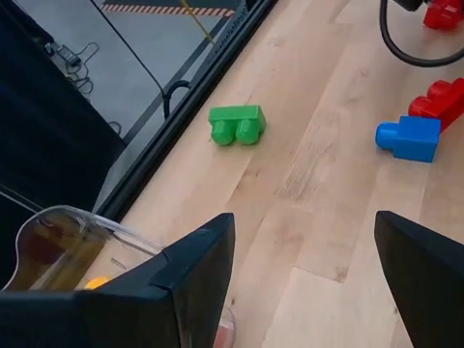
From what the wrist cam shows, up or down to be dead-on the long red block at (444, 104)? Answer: up
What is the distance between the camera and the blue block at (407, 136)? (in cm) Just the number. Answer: 30.5
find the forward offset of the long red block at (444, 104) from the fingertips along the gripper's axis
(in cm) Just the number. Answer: 22.7
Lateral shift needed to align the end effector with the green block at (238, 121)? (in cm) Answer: 5.6 to the left
